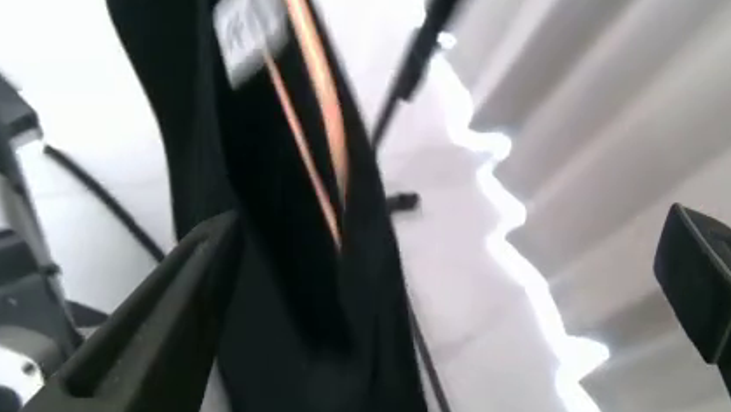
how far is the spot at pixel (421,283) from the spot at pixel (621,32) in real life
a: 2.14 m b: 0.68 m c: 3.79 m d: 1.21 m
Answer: b
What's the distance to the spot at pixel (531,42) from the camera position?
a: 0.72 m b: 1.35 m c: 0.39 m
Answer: b
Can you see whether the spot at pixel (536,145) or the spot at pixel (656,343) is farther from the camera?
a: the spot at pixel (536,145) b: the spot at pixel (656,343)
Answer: a
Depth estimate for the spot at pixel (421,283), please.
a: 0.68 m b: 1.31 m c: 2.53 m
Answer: b
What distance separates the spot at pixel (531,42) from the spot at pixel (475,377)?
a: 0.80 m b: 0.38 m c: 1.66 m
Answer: a
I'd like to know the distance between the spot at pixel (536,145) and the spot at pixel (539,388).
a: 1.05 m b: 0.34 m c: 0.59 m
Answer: c
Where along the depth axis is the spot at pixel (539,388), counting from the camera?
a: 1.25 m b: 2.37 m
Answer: a
